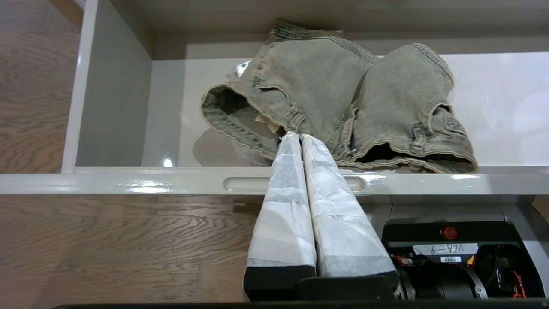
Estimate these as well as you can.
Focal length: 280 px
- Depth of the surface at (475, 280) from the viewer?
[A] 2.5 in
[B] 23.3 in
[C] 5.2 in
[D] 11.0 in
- B
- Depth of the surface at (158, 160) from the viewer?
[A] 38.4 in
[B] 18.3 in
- B
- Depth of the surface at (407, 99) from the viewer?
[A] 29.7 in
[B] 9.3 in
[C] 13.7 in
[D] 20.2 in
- C
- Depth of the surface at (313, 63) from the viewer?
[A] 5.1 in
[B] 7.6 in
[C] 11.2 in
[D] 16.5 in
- D
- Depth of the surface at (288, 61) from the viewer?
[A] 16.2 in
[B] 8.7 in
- A
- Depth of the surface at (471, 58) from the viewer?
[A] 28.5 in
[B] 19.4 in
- B
